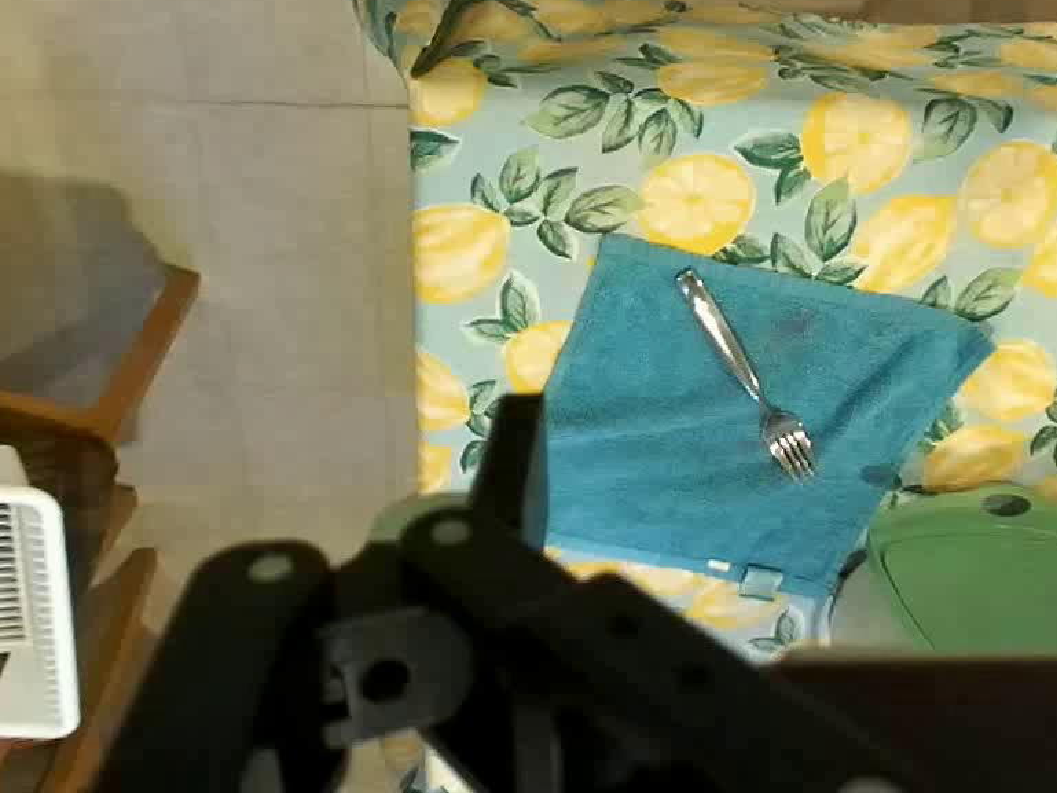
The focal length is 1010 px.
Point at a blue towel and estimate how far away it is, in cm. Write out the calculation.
Pixel: (672, 495)
Endpoints: (548, 381), (904, 460)
Size in pixels = √((904 − 548)² + (460 − 381)²) = 365 px
Real size ≈ 29.2 cm
Distance = focal length × real size / size in pixels = 1010 × 29.2 / 365 = 80.8 cm
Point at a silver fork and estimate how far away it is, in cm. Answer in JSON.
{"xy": [782, 430], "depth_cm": 76.0}
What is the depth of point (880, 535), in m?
0.76
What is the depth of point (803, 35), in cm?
74.7
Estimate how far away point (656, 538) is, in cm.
81.0
